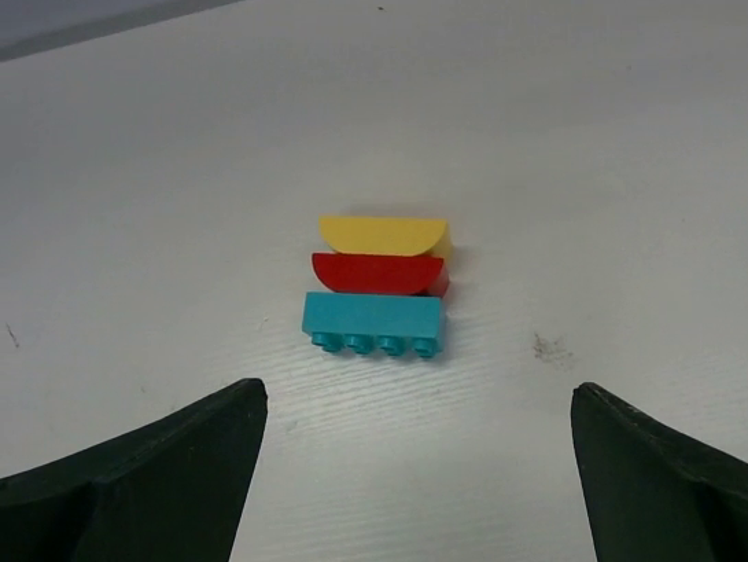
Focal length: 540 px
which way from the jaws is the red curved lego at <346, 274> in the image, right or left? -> left
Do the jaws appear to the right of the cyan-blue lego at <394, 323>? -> yes
